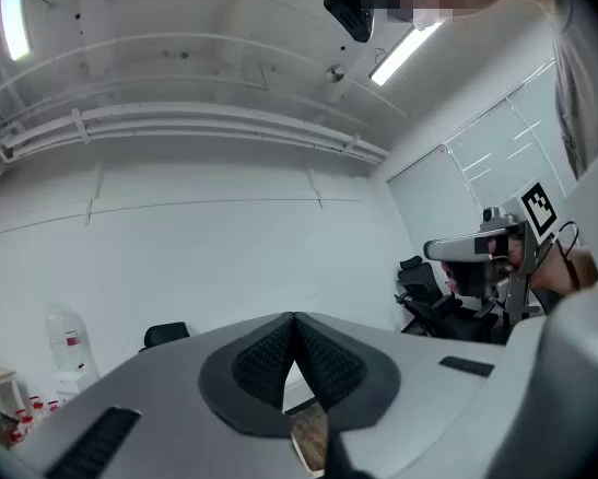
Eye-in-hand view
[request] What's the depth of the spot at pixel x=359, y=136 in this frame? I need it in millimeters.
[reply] 1826 mm
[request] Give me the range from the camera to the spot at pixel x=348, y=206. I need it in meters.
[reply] 2.200 m
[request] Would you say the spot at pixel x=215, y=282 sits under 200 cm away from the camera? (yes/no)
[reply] yes
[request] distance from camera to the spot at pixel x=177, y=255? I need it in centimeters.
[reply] 113.3 cm
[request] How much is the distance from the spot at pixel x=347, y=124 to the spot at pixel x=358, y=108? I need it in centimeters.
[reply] 32.6 cm
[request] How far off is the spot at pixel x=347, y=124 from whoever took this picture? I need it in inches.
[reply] 97.4 in
